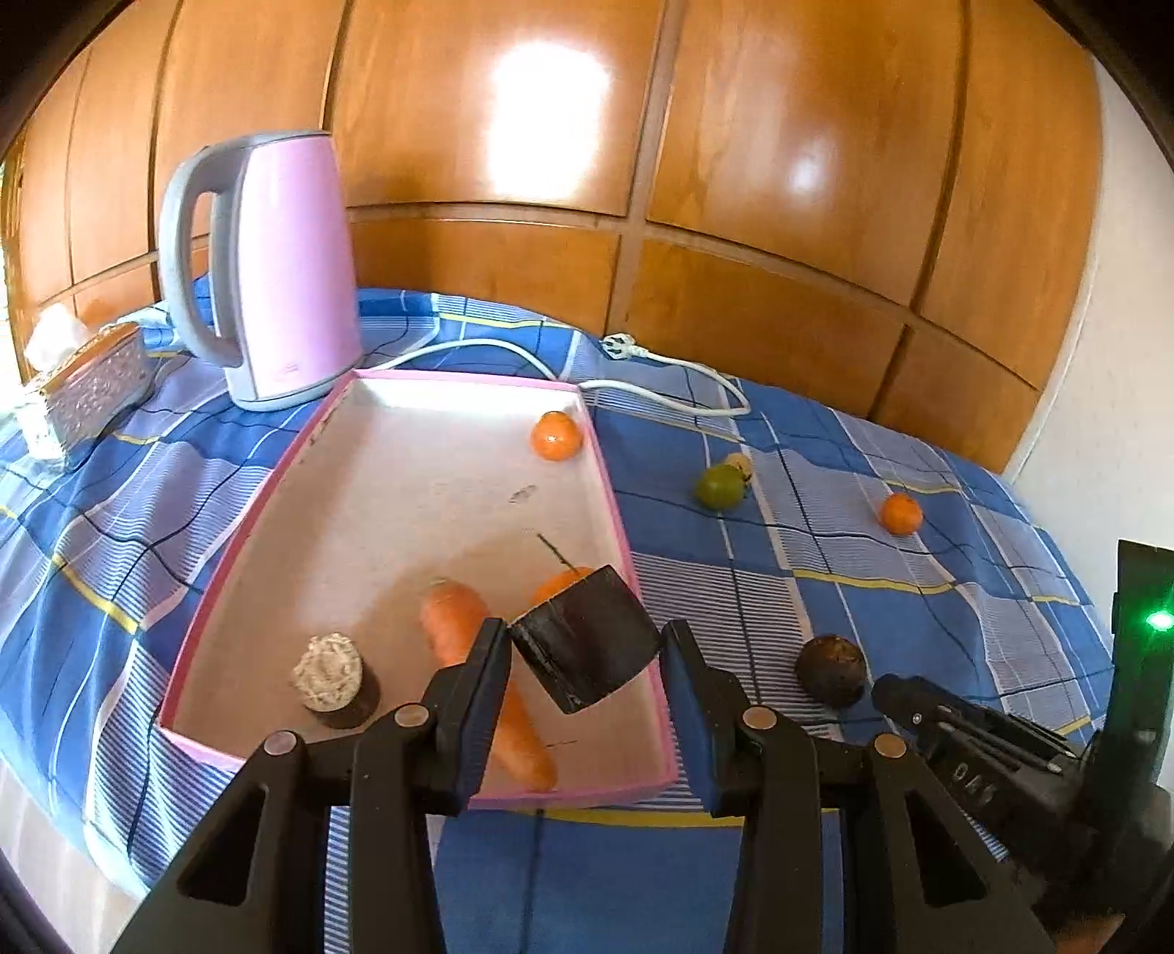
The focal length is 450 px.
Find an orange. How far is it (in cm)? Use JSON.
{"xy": [556, 439], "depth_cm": 29.5}
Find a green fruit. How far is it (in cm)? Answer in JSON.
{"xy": [719, 488], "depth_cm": 29.4}
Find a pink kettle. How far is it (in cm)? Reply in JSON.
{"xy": [283, 339], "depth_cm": 28.9}
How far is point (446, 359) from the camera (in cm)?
42.1
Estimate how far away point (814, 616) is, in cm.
23.9
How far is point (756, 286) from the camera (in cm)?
45.3
